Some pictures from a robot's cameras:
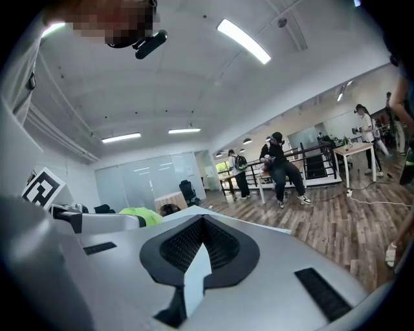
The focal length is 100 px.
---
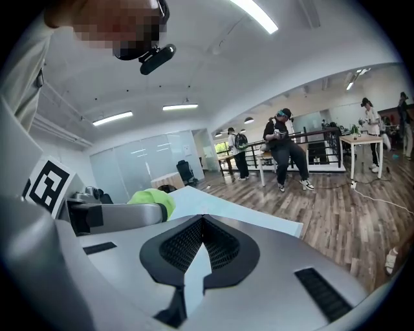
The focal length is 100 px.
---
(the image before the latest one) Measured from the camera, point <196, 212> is 1.09 meters away.
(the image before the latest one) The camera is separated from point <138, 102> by 2.23 meters.
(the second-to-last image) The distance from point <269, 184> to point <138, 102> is 4.90 meters.
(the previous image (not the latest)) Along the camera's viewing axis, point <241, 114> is 3.08 meters out.
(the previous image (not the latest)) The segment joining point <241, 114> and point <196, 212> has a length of 3.34 meters.
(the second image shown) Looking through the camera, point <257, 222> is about 0.37 meters away.
